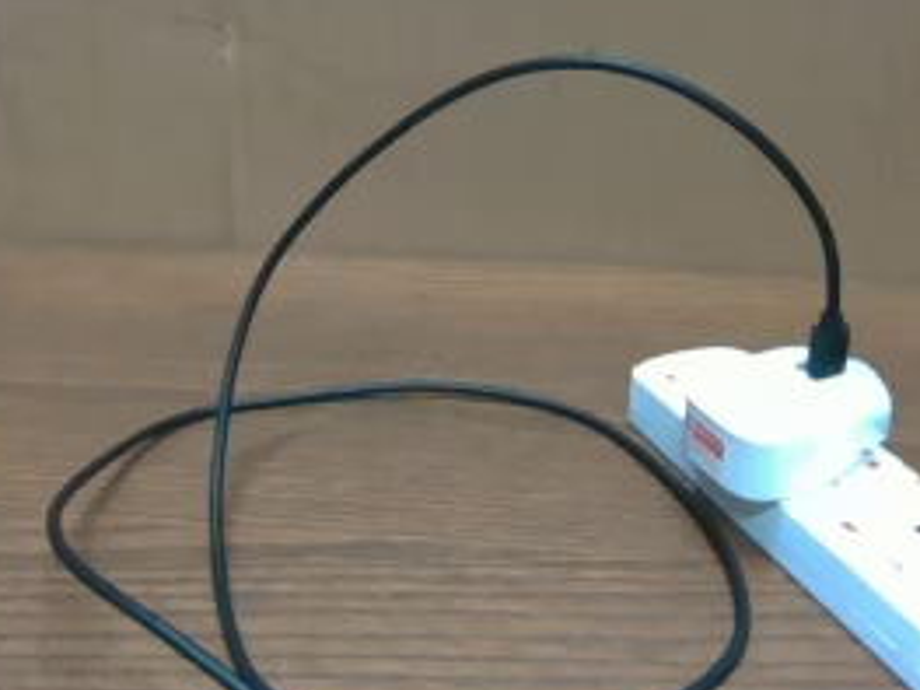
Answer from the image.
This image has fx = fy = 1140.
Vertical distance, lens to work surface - 25.5cm
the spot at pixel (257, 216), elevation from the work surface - 1.8cm
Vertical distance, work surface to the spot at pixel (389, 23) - 12.8cm
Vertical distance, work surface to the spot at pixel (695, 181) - 5.0cm
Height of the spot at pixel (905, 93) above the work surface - 10.1cm
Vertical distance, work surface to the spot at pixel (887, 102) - 9.7cm
